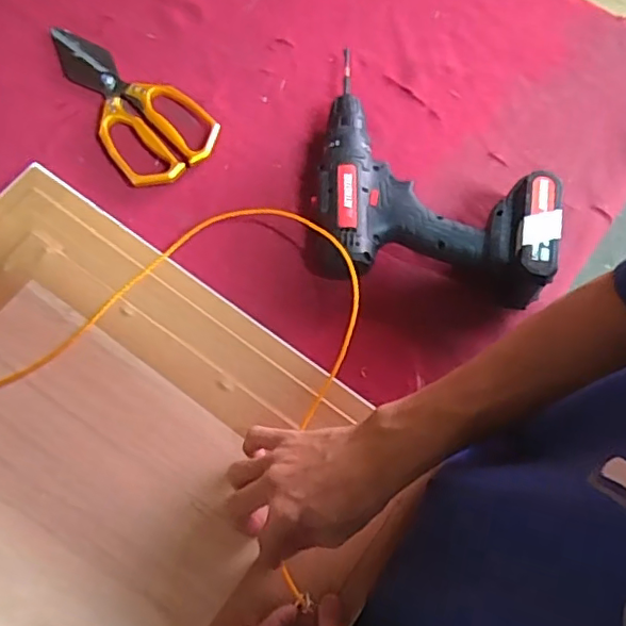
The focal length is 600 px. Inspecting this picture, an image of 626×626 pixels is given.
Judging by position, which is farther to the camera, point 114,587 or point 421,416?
point 114,587

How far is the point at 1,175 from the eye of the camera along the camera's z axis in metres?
0.605

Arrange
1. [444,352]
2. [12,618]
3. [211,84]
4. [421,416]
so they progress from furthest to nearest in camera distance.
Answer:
[211,84]
[444,352]
[12,618]
[421,416]

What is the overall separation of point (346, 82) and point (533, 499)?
0.473m

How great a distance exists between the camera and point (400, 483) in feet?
1.283

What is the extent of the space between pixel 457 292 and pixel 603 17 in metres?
0.366

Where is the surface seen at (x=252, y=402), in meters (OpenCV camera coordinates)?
(-0.050, 0.075, 0.497)

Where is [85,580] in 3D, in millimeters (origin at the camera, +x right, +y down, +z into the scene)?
(-170, 201, 450)

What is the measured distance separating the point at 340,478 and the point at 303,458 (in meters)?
0.031

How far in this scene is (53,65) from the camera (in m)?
0.633

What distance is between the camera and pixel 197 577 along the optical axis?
0.455 metres

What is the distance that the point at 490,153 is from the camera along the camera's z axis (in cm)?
60.9

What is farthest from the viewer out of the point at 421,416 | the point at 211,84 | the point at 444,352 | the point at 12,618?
the point at 211,84

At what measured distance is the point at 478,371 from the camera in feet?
1.271

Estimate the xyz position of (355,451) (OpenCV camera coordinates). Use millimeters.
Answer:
(28, 93, 400)

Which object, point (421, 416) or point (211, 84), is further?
point (211, 84)

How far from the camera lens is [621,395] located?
0.281 meters

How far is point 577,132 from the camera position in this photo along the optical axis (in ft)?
2.037

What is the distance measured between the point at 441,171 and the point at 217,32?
284 mm

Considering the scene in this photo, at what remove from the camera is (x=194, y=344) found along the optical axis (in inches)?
20.20

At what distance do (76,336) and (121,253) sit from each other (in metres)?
0.084

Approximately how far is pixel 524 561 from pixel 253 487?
200mm

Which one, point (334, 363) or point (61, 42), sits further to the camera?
point (61, 42)
